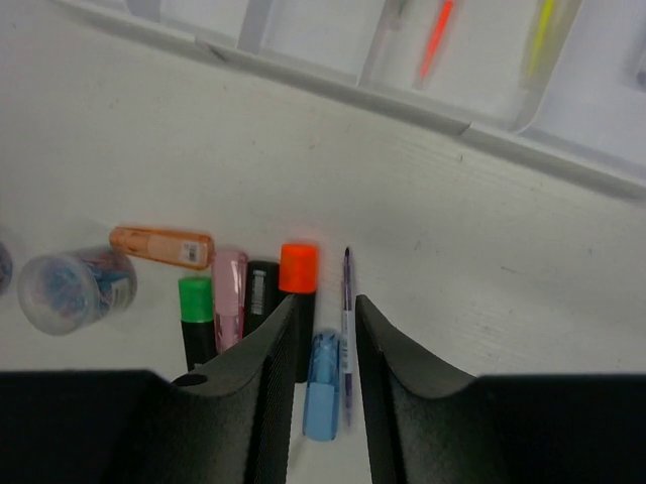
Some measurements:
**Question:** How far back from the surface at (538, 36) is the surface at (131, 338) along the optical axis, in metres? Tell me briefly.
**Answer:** Approximately 0.093 m.

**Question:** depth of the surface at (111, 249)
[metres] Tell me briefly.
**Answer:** Close to 0.316 m.

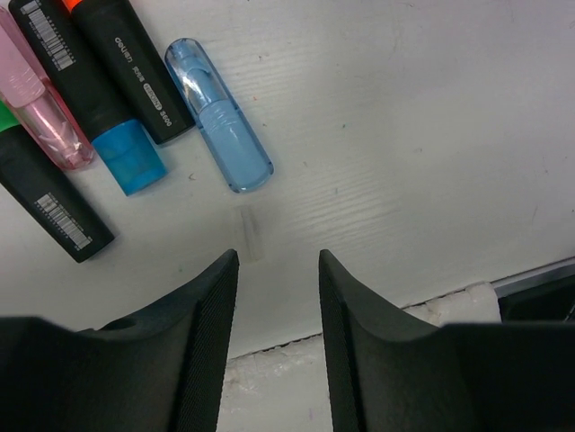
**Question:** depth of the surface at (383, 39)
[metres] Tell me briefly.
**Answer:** Close to 0.201 m.

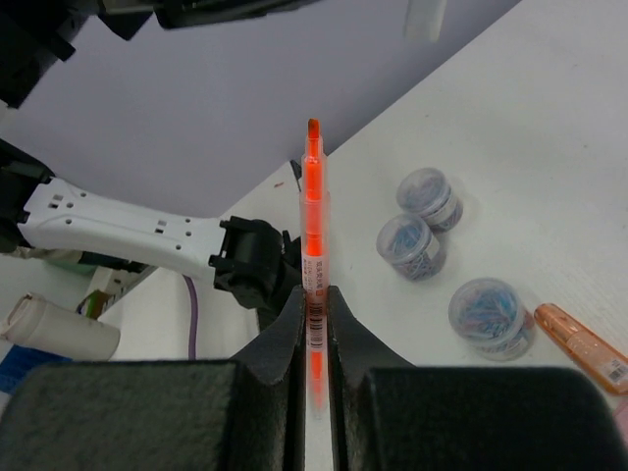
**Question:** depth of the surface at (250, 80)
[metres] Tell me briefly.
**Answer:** Close to 0.596 m.

